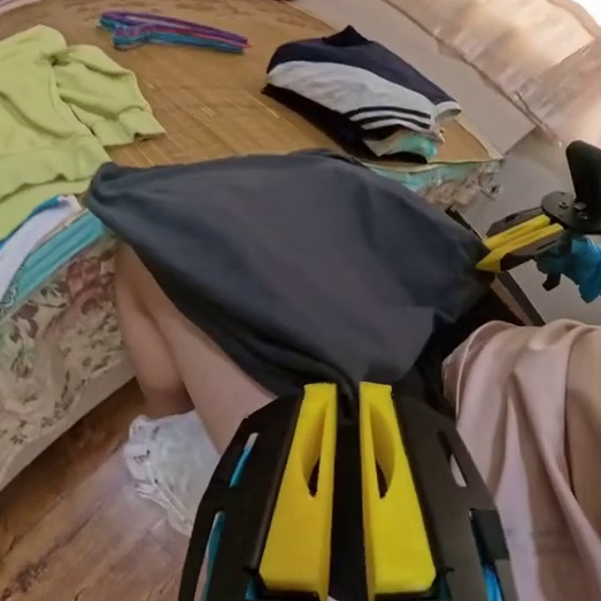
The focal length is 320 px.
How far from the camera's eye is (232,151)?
17.07 inches

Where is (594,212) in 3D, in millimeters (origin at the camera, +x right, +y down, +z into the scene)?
(297, -119, 250)

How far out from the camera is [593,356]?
168mm

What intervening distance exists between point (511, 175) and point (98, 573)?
7.134 feet

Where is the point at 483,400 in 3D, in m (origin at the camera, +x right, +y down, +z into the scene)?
(0.130, 0.067, 0.197)

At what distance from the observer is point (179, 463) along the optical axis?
0.949 ft

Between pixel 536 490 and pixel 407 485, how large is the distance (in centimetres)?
14.3

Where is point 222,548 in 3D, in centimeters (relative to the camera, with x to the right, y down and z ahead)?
(-2.0, 5.3, 5.7)

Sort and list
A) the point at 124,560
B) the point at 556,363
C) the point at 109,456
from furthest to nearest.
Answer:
the point at 109,456 > the point at 124,560 > the point at 556,363

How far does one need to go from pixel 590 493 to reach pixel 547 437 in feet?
0.151

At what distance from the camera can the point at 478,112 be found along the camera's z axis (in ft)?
4.143

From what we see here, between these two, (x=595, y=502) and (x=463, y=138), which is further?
(x=463, y=138)

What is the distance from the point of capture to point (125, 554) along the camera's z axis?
1.665 feet

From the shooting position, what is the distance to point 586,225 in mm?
251

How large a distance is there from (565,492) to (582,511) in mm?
18

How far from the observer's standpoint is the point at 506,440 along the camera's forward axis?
164 millimetres

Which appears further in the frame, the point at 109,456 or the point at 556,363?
the point at 109,456

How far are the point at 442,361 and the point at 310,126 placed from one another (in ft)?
1.723

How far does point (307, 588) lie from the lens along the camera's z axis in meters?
0.048

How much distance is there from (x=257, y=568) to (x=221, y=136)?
50.9 centimetres

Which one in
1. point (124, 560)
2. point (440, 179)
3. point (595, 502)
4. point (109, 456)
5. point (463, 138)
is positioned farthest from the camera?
point (463, 138)

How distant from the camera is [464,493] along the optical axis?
63 millimetres

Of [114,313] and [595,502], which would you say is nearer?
[595,502]
